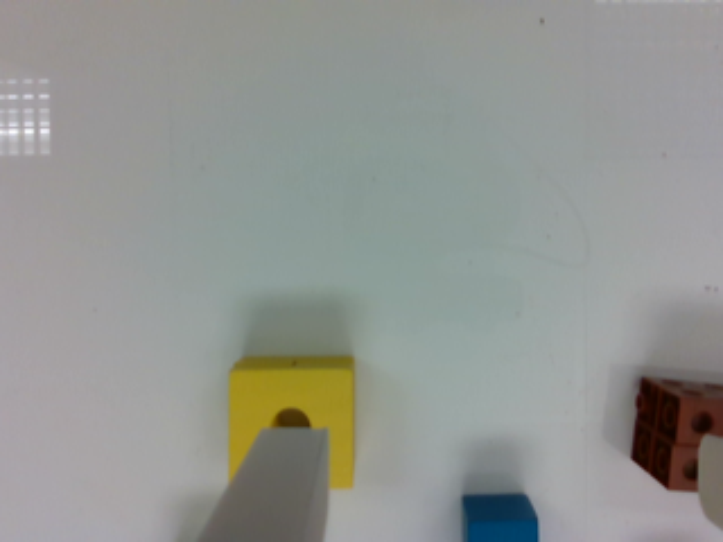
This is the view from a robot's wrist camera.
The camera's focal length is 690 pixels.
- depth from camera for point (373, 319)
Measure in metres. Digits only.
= 0.306
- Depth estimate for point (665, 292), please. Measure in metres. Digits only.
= 0.305
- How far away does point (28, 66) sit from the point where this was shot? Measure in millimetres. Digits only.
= 301
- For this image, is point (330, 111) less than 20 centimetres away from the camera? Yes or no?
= No.
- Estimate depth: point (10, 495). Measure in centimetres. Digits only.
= 31.0
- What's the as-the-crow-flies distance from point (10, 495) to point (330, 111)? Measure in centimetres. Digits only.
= 22.2
